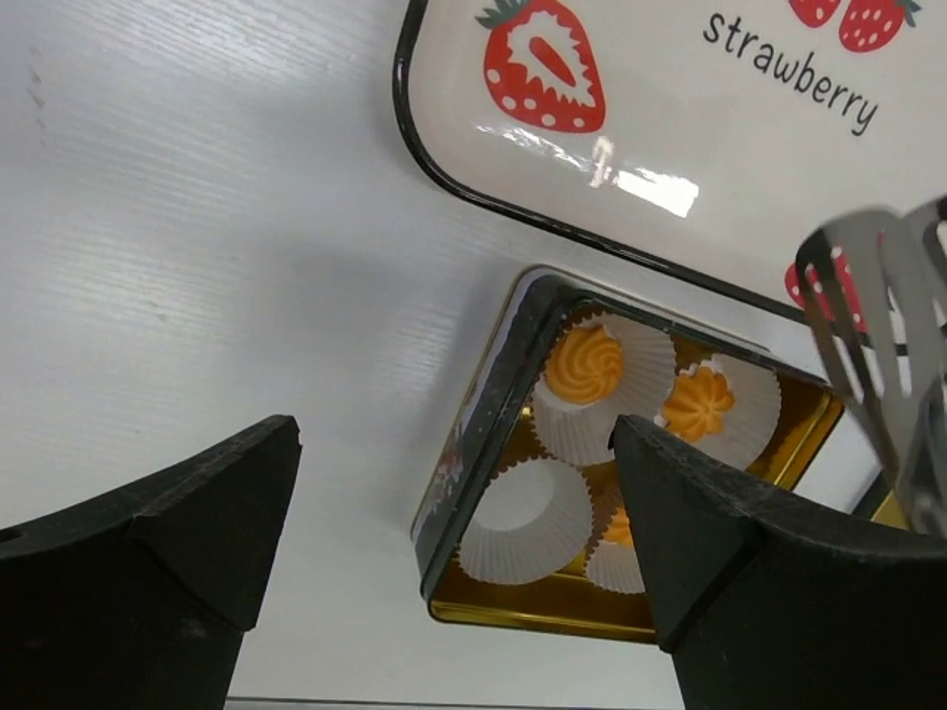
Sliding the tray @ x=696, y=135 straight sideways out of the frame, which way is the longer trip, left or right?
Answer:
left
After spinning the image half a turn, is the tray @ x=696, y=135 on the left-hand side?
Answer:
yes
